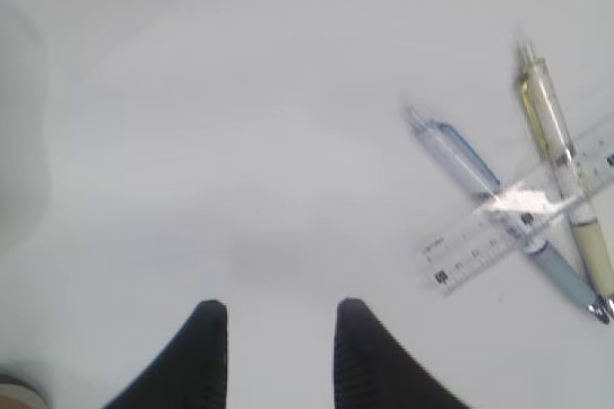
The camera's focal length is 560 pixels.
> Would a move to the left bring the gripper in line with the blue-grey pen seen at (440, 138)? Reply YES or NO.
NO
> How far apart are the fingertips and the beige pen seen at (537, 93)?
Something like 0.211 m.
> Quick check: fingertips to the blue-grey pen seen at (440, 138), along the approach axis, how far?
0.159 m forward.
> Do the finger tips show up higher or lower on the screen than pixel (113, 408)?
In the photo, the finger tips appear higher than pixel (113, 408).
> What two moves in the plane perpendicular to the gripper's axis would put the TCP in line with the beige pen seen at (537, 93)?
Go 0.125 m right and 0.021 m up.
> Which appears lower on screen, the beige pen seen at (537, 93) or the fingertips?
In the photo, the fingertips appear lower than the beige pen seen at (537, 93).
